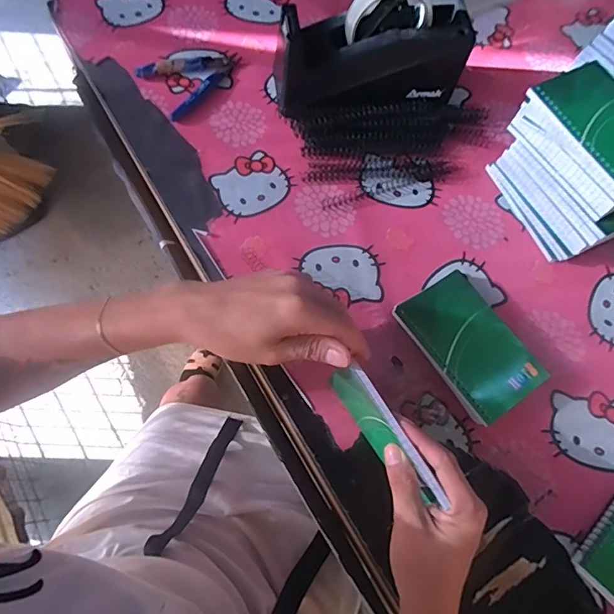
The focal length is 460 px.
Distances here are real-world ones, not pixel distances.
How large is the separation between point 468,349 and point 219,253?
26.0 centimetres

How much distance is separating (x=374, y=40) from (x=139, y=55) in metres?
0.289

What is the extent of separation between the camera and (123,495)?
52.6 cm

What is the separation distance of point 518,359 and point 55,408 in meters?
1.246

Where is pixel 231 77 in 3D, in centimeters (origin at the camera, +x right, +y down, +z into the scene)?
(-9.2, -27.7, 56.9)

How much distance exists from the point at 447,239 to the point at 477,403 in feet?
0.603

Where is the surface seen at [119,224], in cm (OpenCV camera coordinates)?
(-60.0, -26.4, 146.7)

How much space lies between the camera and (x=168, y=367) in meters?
1.317

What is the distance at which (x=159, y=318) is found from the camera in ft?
1.086

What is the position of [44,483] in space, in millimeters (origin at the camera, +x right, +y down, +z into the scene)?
(-712, 480, 1205)

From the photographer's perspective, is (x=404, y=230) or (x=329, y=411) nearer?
(x=329, y=411)

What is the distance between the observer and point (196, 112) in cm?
54.2

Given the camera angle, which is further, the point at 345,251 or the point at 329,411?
the point at 345,251

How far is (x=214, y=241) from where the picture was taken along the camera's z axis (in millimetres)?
480

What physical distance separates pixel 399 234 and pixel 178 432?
40.3cm

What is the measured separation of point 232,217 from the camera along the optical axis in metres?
0.495

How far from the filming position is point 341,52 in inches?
19.83

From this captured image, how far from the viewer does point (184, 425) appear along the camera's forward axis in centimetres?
65.6

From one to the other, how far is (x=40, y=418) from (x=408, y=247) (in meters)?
1.194

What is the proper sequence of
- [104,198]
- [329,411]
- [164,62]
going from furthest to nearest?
[104,198] > [164,62] > [329,411]

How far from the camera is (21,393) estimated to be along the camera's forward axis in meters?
0.353

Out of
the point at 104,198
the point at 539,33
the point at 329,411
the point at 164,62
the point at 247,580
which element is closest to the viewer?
the point at 329,411

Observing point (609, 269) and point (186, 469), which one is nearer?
point (609, 269)
